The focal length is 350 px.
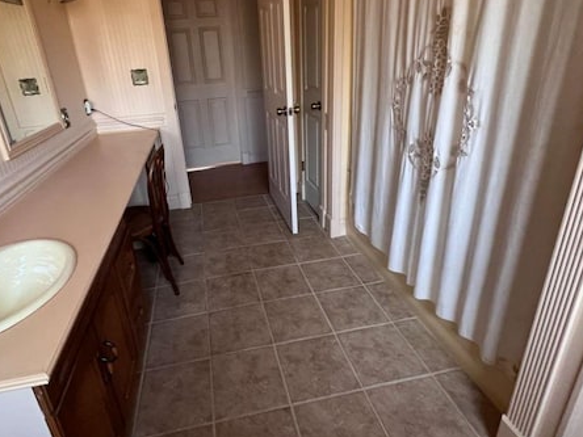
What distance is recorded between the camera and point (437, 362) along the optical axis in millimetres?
1724

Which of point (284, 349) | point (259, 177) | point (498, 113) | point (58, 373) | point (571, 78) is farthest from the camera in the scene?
point (259, 177)

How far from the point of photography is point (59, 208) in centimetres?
139

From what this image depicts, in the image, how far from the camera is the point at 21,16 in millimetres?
1606

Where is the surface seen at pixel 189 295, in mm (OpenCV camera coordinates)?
(-629, 458, 2098)

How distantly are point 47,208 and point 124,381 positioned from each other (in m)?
0.78

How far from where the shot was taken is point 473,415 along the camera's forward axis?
1.52 meters

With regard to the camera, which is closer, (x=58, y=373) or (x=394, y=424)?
(x=58, y=373)

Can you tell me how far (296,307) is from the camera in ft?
6.62

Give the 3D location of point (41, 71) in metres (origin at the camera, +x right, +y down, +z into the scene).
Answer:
(-1.44, -0.85, 1.77)

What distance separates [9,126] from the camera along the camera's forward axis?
4.67ft

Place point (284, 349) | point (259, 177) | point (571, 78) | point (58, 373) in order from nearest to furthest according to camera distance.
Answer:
1. point (58, 373)
2. point (571, 78)
3. point (284, 349)
4. point (259, 177)

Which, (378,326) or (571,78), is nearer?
(571,78)

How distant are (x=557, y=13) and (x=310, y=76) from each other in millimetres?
1813

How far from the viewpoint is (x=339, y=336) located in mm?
1844

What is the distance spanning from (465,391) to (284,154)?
1731 millimetres

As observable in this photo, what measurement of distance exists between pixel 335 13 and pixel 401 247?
1.39 m

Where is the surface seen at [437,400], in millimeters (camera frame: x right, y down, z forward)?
(579, 727, 1565)

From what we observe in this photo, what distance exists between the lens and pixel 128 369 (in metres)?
1.33

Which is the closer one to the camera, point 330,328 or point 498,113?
point 498,113

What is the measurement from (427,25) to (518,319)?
1108 millimetres

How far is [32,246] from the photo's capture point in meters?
1.10

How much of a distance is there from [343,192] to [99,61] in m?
2.13
